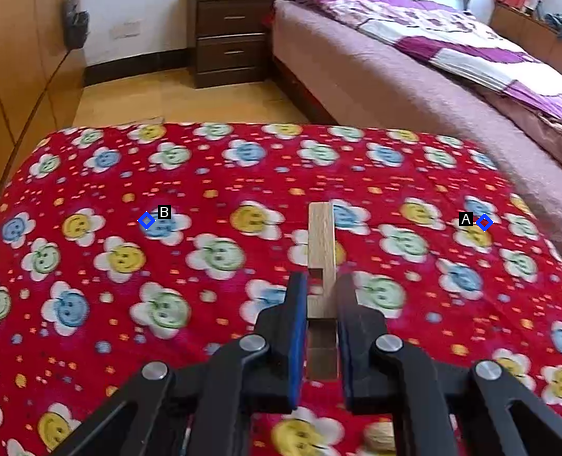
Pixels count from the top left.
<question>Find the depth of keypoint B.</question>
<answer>23.9 cm</answer>
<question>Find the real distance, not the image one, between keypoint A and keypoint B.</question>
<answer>30.1 cm</answer>
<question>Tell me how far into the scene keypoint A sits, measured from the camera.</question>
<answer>26.4 cm</answer>
